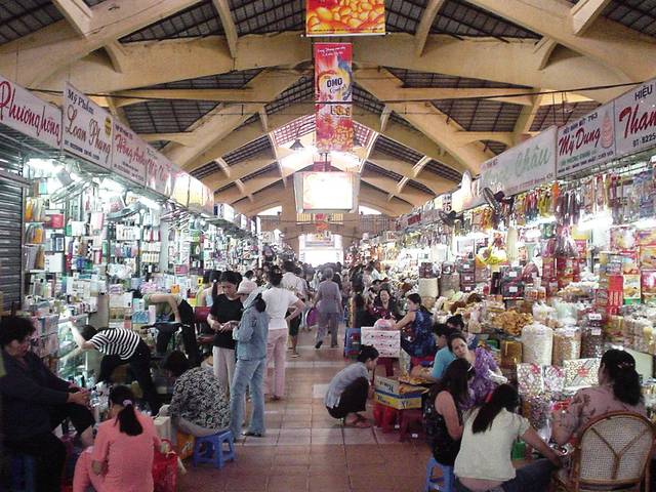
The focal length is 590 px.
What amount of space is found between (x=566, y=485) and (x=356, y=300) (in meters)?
7.18

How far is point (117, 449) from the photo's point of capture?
134 inches

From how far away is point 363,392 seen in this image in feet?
19.9

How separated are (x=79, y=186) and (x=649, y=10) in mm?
8071

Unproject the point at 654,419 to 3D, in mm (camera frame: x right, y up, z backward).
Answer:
(2269, -1208, -4121)

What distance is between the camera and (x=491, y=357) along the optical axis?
5438 mm

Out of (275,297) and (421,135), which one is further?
(421,135)

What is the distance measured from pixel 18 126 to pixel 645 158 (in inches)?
206

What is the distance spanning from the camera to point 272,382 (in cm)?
750

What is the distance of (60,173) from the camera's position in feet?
20.6

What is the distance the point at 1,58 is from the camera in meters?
8.98

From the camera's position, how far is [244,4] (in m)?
11.4

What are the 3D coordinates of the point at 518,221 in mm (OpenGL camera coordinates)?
(2581, 327, -8047)

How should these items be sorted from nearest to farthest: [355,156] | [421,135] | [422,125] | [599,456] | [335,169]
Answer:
[599,456], [422,125], [421,135], [355,156], [335,169]

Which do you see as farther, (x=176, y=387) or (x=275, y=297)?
(x=275, y=297)

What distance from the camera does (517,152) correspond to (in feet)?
26.2

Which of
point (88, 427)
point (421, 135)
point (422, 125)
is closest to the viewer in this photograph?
point (88, 427)

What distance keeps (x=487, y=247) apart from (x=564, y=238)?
170 inches

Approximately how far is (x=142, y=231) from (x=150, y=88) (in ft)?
16.0

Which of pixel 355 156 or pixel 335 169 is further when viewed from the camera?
pixel 335 169

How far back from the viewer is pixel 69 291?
7129 millimetres

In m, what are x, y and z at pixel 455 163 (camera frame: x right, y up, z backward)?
(4.30, 2.78, -19.97)

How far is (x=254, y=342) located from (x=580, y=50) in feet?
24.1
